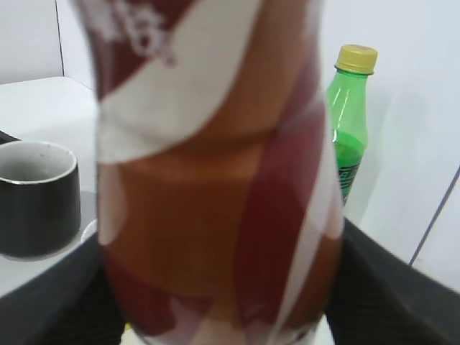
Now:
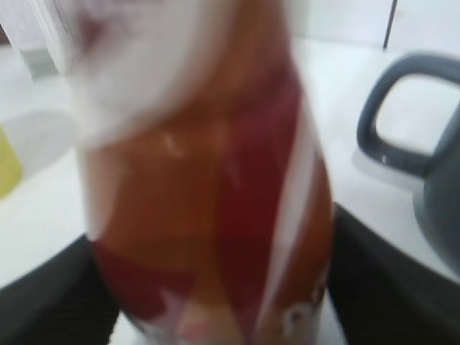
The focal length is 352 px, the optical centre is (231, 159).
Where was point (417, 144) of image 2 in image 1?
out of view
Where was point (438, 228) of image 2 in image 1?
out of view
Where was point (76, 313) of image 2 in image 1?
on the gripper
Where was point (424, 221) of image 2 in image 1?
out of view
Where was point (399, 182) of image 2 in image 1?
out of view
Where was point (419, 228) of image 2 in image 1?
out of view
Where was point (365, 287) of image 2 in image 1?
on the gripper
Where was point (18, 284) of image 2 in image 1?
on the gripper
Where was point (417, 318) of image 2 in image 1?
on the gripper
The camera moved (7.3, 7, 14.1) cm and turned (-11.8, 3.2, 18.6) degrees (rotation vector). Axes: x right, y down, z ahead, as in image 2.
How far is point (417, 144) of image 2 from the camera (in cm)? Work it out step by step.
Match in image 1: out of view, so can't triangulate
Depth ≈ 19.4 cm
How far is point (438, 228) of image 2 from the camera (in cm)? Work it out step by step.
Match in image 1: out of view, so can't triangulate
Depth ≈ 14.7 cm
